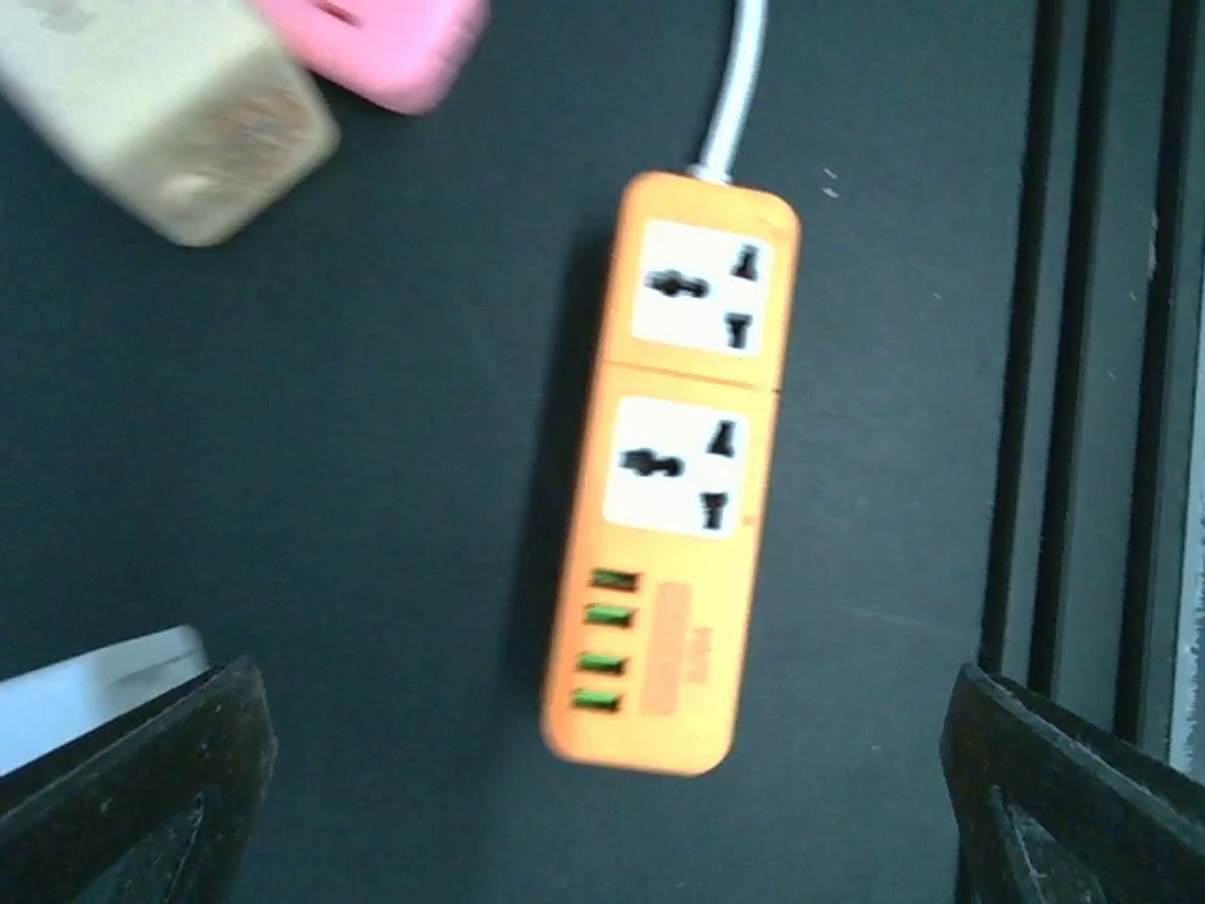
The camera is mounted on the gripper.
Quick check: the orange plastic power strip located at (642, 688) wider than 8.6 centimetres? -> No
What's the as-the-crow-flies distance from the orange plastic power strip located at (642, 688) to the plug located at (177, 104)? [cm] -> 18.1 centimetres
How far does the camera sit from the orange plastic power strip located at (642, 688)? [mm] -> 191 millimetres
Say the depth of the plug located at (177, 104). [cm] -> 17.1 centimetres
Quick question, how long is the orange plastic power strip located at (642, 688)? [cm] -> 15.7 centimetres
